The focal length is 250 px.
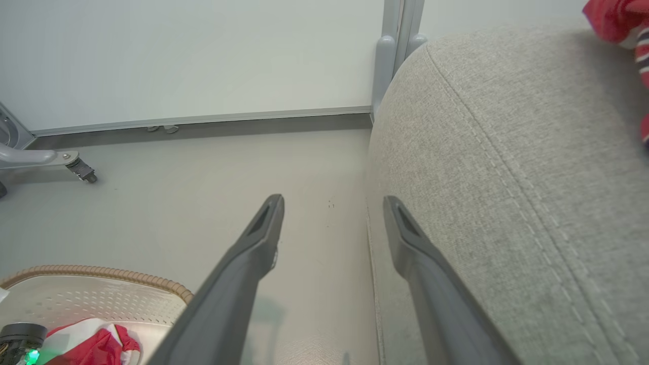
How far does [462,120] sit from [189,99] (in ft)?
2.012

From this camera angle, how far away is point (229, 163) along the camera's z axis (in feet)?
1.983

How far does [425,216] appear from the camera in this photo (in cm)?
14.9

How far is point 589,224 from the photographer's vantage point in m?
0.088

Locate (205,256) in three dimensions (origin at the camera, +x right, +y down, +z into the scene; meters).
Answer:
(-0.215, 0.132, 0.446)

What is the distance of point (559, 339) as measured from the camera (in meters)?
0.079

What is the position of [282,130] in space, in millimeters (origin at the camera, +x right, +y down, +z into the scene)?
(-115, -146, 683)

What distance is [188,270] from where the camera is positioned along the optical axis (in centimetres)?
43.0

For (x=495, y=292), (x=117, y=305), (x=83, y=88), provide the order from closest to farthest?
(x=495, y=292) → (x=117, y=305) → (x=83, y=88)

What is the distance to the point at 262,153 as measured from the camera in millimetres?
624

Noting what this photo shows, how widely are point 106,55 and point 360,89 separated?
1.819 ft

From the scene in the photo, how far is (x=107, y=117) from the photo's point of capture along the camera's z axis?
60.8cm

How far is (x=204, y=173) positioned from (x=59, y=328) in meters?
0.359

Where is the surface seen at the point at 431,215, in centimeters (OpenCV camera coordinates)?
(6.2, 1.9, 14.5)

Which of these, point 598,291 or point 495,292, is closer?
point 598,291

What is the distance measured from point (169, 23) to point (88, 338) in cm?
54.3

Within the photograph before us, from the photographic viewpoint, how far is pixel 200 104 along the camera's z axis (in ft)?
1.950

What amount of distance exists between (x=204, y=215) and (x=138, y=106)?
33.8 centimetres

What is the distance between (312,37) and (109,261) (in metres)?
0.582

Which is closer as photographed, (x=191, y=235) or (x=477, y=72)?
(x=477, y=72)

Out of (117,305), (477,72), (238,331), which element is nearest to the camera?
(238,331)

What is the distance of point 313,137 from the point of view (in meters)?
0.655

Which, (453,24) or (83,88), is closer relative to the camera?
(453,24)
